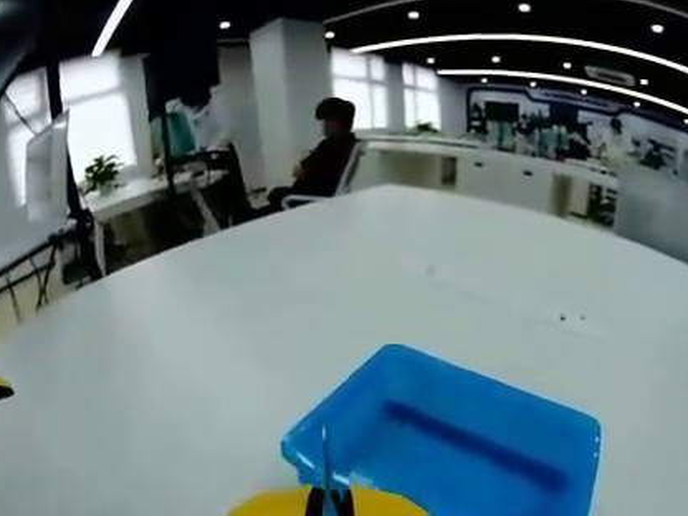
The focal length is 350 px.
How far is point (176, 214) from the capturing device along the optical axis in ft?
6.752

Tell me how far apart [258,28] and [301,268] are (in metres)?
3.985

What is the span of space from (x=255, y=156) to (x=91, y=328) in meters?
4.465

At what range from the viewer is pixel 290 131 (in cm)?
362.7

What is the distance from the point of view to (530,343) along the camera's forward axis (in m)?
0.323

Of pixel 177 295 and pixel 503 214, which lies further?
pixel 503 214

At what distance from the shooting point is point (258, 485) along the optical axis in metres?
0.190

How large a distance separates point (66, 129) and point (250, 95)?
4291 mm

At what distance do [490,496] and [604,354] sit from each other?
0.233 meters

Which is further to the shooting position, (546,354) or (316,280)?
(316,280)

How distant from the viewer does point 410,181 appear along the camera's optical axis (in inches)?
137.88

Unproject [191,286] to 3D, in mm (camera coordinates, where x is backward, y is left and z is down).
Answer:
(-489, 229, 38)

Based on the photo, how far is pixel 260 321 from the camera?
386 mm

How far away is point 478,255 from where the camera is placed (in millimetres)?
547

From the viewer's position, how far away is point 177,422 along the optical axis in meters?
0.242

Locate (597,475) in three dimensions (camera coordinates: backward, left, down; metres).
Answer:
(-0.168, -0.191, 0.146)

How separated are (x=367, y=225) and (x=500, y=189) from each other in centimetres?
200.3

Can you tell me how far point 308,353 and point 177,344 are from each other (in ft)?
0.496

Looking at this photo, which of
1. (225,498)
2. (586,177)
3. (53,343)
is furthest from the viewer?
(586,177)

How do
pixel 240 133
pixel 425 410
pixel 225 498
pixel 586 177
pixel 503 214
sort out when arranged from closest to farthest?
1. pixel 225 498
2. pixel 425 410
3. pixel 503 214
4. pixel 586 177
5. pixel 240 133

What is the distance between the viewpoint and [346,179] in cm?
188.0

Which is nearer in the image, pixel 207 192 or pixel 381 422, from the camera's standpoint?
pixel 381 422

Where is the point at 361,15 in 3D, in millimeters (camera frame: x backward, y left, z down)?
(-3804, -265, -3228)
